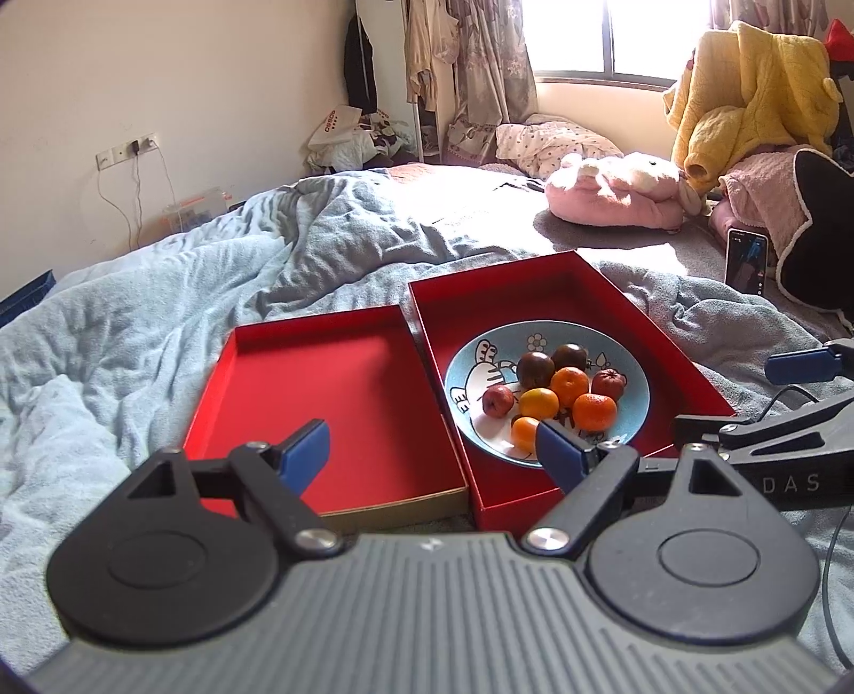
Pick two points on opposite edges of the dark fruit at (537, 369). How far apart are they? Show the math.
Actual span ~ 3.8 cm
Edge pixels: (517, 372), (554, 367)
Span in pixels = sqrt((554 - 517)**2 + (372 - 367)**2) = 37 px
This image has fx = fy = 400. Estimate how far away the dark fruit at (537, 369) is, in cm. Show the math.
Depth = focal length * actual span / span in pixels = 400 * 3.8 / 37 = 41.1 cm
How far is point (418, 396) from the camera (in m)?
0.408
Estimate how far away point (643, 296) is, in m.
0.484
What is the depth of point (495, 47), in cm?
185.5
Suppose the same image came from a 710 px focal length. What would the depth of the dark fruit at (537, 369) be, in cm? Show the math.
Depth = focal length * actual span / span in pixels = 710 * 3.8 / 37 = 72.9 cm
